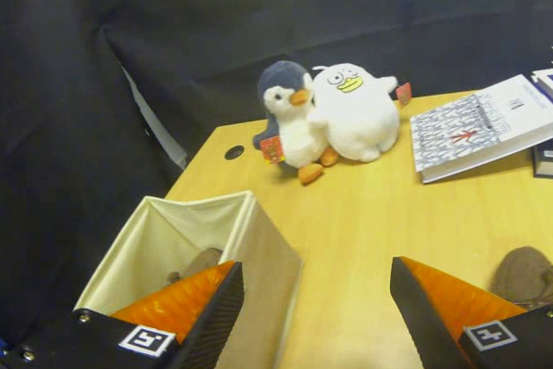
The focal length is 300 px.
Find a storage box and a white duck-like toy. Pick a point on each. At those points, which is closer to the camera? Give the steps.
Storage box: pixel (173, 229), depth ≈ 39.1 cm
White duck-like toy: pixel (355, 113), depth ≈ 50.8 cm
Compare the depths: 39.1 < 50.8
Closer: storage box
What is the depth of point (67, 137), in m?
0.676
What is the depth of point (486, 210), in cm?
38.3
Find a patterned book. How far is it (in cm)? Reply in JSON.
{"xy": [495, 122], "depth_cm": 42.6}
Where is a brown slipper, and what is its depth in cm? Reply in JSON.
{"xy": [527, 285], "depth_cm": 22.4}
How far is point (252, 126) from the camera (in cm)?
82.2
